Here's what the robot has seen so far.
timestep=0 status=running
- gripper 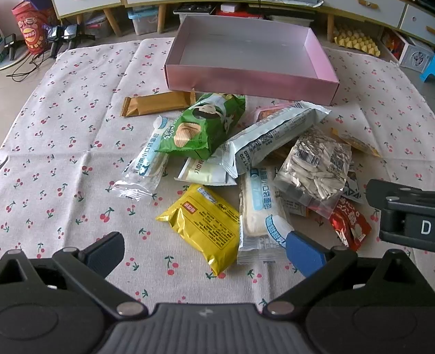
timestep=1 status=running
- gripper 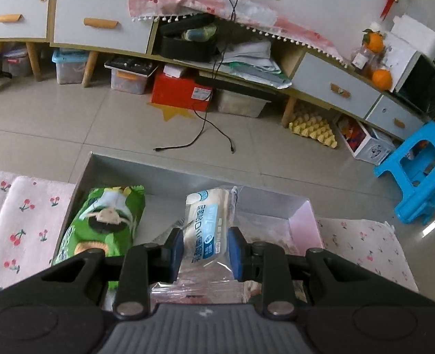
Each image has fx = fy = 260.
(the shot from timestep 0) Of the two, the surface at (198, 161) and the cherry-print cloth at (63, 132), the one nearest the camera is the surface at (198, 161).
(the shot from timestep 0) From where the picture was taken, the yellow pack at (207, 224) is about twenty-three centimetres away.
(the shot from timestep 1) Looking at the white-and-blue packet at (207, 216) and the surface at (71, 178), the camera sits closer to the white-and-blue packet at (207, 216).
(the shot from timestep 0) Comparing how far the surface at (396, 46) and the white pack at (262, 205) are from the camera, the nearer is the white pack at (262, 205).
